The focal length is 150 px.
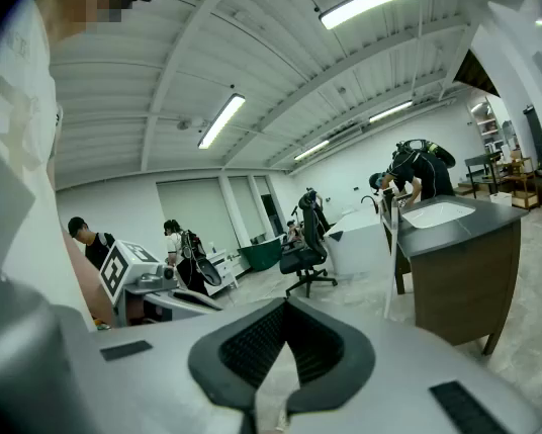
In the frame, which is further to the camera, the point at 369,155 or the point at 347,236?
the point at 369,155

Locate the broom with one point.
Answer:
(390, 260)

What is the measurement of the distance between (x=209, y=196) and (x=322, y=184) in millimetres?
3692

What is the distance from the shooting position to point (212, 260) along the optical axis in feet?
8.65

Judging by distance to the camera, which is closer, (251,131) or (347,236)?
(347,236)

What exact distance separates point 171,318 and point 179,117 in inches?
91.39

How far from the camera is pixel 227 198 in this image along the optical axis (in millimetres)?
3807

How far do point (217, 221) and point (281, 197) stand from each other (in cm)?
240.1

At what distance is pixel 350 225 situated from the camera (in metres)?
1.84

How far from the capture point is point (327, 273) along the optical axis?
6.395 ft

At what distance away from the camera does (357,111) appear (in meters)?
2.87

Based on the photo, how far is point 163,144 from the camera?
7.449 feet

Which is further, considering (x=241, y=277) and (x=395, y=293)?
(x=241, y=277)

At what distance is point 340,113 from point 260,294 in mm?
4221

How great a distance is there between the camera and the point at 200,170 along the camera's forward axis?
11.240 ft

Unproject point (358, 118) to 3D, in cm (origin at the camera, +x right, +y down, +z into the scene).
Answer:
(231.6, -273.0, 336.4)

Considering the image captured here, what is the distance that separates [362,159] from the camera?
13.606 feet

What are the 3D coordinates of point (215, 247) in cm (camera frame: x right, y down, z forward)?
(-125.6, 67.8, 338.0)
